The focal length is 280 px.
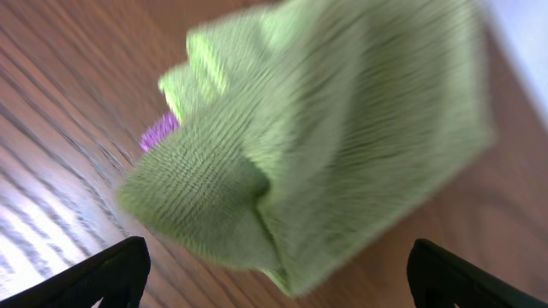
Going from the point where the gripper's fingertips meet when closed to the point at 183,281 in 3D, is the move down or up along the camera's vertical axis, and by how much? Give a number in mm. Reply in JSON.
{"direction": "down", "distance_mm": 44}

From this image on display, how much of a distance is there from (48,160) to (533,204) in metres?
0.366

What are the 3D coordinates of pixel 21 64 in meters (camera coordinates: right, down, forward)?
(-0.131, -0.047, 0.142)

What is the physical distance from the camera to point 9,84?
0.464ft

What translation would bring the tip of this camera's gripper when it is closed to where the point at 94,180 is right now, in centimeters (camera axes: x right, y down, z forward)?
(-10.0, -1.9, 5.8)

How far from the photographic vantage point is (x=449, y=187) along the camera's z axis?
219mm

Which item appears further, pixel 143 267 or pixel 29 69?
pixel 29 69

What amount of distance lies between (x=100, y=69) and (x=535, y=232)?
362mm

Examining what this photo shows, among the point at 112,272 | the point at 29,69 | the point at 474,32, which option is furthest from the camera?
the point at 474,32

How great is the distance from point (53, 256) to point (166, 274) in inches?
2.36

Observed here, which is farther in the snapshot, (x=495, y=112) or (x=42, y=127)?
(x=495, y=112)

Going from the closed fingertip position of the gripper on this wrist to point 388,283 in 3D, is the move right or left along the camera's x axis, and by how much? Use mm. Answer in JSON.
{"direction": "right", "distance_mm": 85}

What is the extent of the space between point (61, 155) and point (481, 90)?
297mm

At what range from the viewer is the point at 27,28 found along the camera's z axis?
0.142 meters

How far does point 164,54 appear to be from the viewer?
6.28 inches

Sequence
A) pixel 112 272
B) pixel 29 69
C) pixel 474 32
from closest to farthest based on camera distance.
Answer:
pixel 112 272
pixel 29 69
pixel 474 32

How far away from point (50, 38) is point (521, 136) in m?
0.347

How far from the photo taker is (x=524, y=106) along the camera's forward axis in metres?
0.237

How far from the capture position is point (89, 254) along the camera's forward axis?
0.504ft

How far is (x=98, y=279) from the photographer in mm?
70

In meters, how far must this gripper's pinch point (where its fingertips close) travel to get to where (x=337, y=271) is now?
0.120

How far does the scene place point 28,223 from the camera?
0.478ft

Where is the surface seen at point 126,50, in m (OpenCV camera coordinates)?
(-0.084, -0.059, 0.154)

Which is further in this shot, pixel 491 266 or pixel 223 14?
pixel 491 266

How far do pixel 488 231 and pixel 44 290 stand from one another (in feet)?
0.946

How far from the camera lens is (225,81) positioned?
0.117 m

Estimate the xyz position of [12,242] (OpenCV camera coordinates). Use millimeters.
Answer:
(-138, 46, 144)
